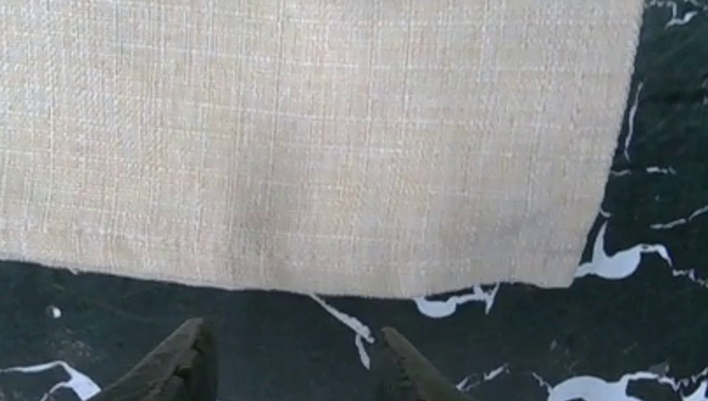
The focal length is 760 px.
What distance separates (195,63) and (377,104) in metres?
0.040

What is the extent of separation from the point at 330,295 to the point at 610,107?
0.244 feet

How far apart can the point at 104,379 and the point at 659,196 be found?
0.455ft

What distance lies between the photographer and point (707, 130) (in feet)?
0.558

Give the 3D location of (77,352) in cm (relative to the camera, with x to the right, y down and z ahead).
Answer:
(-6.9, 3.8, 18.2)

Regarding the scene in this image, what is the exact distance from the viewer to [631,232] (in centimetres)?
17.6

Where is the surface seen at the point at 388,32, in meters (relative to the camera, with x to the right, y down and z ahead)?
(0.007, -0.035, 0.161)

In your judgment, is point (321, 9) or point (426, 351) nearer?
point (321, 9)

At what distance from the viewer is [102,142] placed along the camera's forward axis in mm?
164

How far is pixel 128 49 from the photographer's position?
16.0 centimetres

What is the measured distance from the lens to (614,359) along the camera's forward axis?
18.4 cm

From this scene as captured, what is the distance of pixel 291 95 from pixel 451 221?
4.5 cm

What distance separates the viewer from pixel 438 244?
173 mm

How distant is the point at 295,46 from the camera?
0.161 m

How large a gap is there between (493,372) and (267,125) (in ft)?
0.264

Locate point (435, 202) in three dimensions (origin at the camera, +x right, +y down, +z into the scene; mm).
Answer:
(18, 1, 171)

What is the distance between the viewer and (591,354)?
0.183m

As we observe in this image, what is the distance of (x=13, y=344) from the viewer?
18.2cm

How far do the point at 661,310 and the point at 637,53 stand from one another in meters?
0.060
